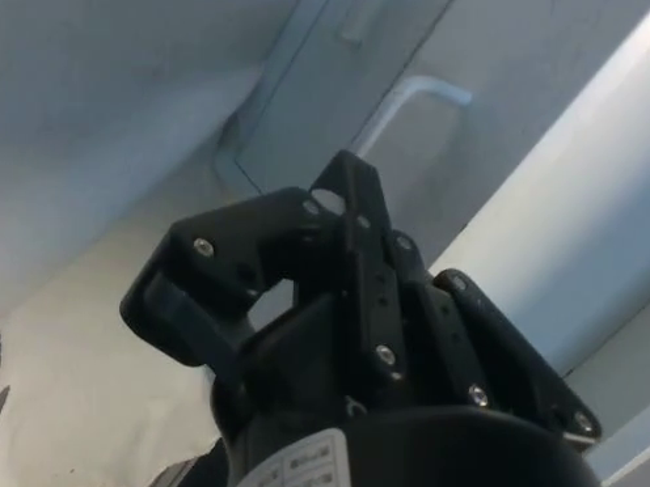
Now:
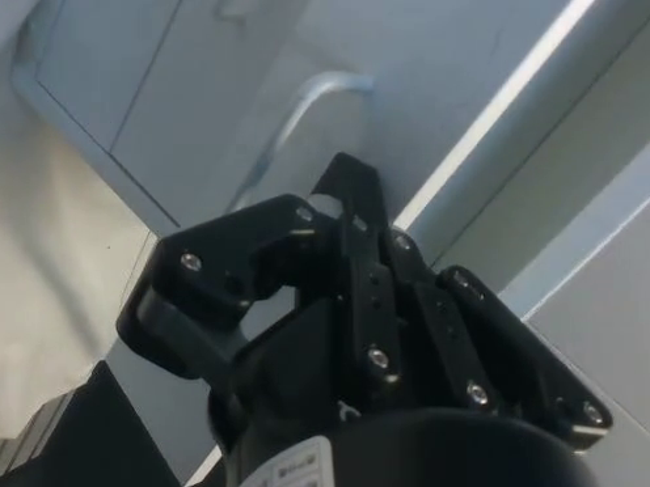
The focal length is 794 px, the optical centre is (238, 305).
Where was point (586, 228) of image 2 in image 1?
out of view
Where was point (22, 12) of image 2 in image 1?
[234, 105]
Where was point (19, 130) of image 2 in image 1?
[206, 205]
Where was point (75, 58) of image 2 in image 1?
[272, 147]
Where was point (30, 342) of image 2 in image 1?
[171, 403]
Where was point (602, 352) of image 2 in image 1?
out of view
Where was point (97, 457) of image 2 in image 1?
out of view
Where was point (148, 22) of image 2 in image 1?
[346, 121]
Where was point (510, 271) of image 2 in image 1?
out of view
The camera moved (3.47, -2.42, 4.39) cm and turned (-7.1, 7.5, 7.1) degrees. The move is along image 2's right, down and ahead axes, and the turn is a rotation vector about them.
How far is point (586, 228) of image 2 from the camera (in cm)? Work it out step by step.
In image 1: out of view, so can't triangulate
Depth ~ 33.7 cm
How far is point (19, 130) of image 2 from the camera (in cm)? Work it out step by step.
In image 1: (206, 205)
Lens distortion: small
With the camera's turn undone = (206, 205) rotated by (7.1, -7.5, -7.1) degrees = (80, 112)
Parallax in x = 80 - 19 = 61 px
Pixels from centre = 80 - 238 = -158 px
Depth = (focal length * move right - pixels from centre * move ahead) / parallax = (794 * 3.47 - (-158) * 4.39) / 61 = (2755.18 - (-693.62)) / 61 = 3448.8 / 61 = 56.5 cm
